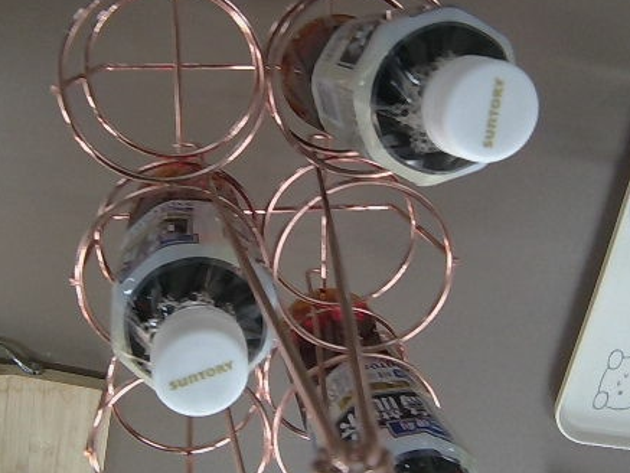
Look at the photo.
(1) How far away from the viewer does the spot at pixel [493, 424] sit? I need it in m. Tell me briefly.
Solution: About 0.60 metres from the camera.
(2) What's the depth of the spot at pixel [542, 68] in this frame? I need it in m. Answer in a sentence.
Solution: It's about 0.48 metres away.
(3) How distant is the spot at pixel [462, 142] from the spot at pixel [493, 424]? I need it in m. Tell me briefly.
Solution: Somewhere around 0.46 metres.
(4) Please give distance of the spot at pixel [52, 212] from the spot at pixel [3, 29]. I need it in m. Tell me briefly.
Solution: About 0.14 metres, straight-line.
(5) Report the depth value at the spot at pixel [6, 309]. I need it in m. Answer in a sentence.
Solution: Its depth is about 0.54 metres.
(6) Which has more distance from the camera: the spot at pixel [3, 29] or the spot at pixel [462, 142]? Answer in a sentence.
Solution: The farther one is the spot at pixel [3, 29].
